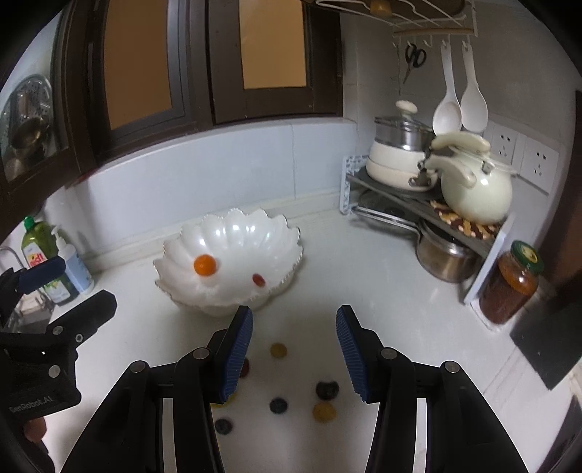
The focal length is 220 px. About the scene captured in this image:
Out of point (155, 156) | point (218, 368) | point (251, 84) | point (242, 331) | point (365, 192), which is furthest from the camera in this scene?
point (365, 192)

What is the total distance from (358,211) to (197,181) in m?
0.371

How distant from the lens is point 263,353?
0.303 m

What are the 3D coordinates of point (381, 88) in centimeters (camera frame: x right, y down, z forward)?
(23.7, -44.0, 46.3)

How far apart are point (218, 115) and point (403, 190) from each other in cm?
45.4

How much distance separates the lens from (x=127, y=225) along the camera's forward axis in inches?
17.38

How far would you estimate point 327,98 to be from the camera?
51.1 centimetres

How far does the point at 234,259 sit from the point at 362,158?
1.296 feet

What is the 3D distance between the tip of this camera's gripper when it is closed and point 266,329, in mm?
228

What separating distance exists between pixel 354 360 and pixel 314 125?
1.757ft

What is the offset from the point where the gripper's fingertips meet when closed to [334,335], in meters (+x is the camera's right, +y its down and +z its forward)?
(0.061, 0.093, 0.192)

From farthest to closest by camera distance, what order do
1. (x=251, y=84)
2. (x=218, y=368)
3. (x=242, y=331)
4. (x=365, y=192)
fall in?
(x=365, y=192) > (x=251, y=84) > (x=242, y=331) > (x=218, y=368)

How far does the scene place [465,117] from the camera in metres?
0.278

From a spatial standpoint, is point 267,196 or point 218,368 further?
point 267,196

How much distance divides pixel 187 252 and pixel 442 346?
1.716 ft

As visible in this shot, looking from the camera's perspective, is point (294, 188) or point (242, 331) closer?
point (242, 331)

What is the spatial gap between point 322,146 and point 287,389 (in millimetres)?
530

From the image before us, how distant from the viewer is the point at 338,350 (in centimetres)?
30.1

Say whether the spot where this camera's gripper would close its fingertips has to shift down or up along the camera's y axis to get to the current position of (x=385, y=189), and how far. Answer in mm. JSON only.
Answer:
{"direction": "up", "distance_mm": 162}

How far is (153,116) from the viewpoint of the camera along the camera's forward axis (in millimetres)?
437

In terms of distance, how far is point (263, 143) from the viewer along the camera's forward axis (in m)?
0.473

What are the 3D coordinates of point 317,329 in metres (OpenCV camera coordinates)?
(0.036, 0.123, 0.333)

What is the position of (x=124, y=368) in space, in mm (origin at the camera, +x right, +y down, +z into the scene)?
(-284, 198, 257)

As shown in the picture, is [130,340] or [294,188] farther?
[294,188]

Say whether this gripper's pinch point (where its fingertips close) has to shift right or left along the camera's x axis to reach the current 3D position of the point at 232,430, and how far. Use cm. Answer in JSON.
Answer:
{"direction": "left", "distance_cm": 7.8}

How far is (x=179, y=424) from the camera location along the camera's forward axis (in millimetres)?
42

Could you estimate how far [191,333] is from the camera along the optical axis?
1.075 feet
